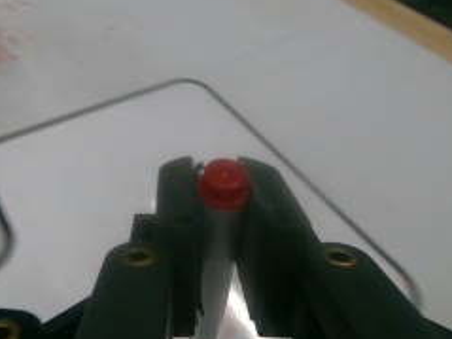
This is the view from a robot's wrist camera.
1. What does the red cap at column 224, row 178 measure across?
1.1cm
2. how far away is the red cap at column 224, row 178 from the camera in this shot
8.8cm
